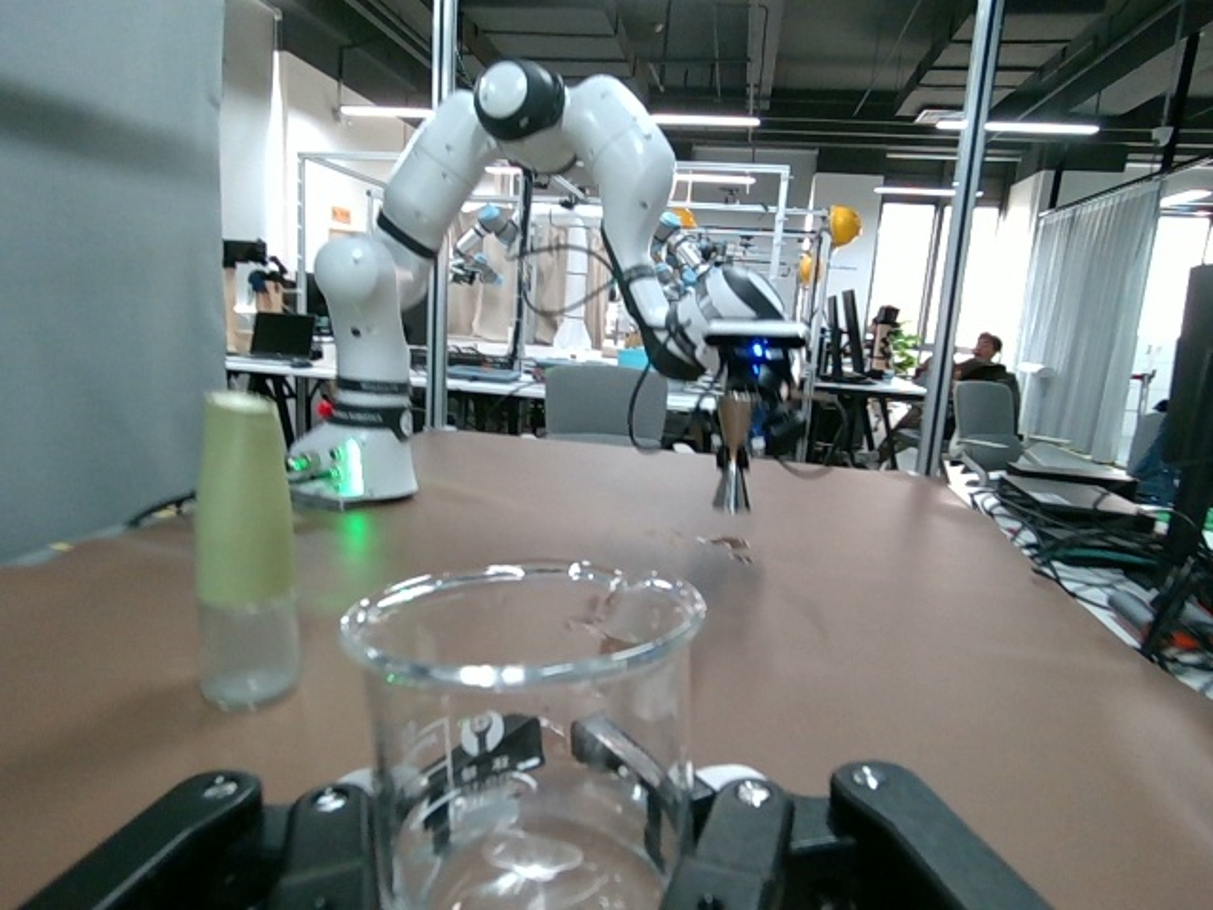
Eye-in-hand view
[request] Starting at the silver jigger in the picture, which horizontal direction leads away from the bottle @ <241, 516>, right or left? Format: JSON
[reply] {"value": "right"}
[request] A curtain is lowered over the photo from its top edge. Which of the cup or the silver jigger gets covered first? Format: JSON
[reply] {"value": "the silver jigger"}
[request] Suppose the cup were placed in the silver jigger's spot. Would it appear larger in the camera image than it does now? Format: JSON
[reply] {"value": "no"}
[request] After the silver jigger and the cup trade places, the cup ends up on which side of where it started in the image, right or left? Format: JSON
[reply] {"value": "right"}
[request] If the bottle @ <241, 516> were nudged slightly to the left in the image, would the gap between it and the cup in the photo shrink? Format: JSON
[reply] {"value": "no"}
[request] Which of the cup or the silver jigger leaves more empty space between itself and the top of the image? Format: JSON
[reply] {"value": "the cup"}
